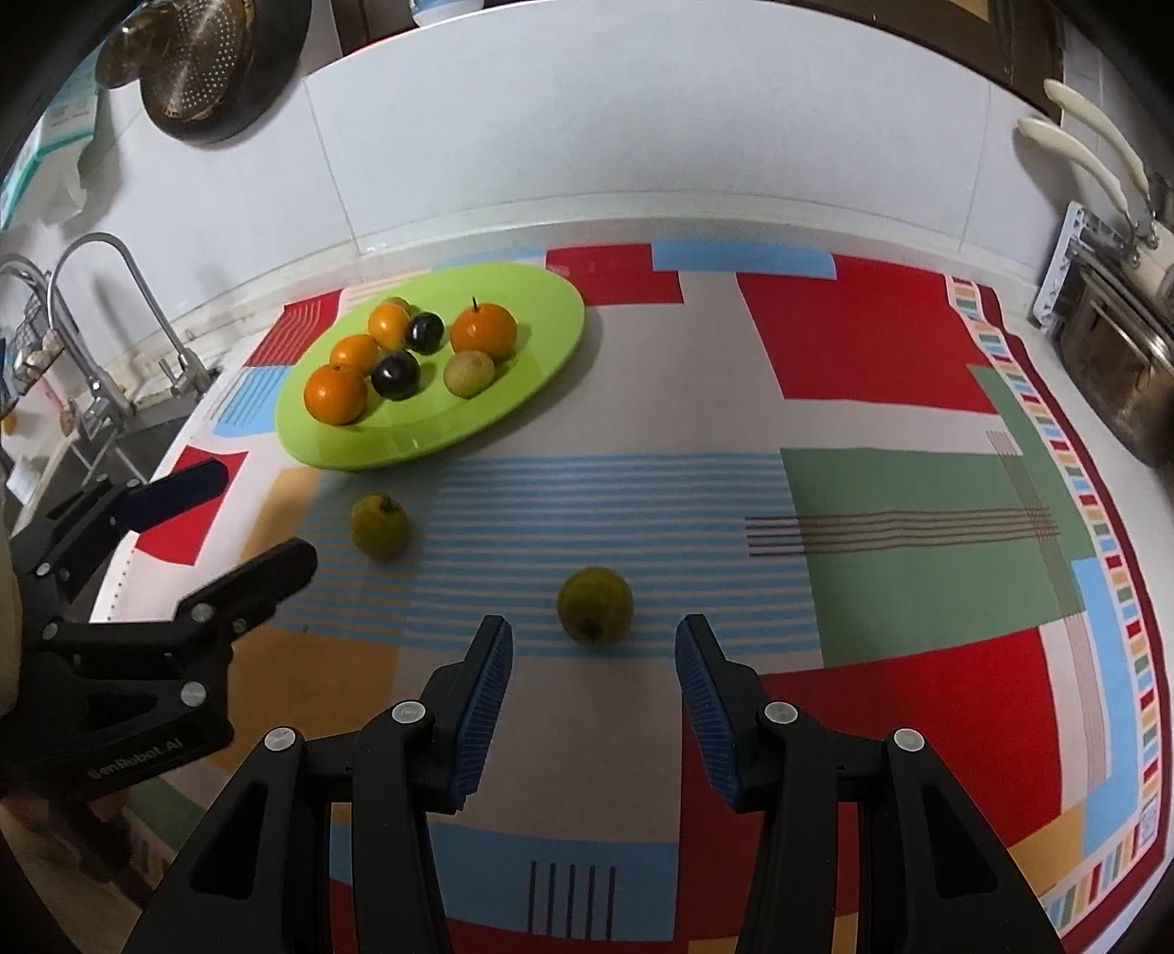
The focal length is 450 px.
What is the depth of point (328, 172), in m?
0.27
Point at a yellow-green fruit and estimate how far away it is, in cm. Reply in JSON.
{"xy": [593, 597], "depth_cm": 14.7}
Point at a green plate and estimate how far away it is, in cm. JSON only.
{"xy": [393, 432], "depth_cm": 22.7}
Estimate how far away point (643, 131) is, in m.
0.26
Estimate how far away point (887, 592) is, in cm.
15.9
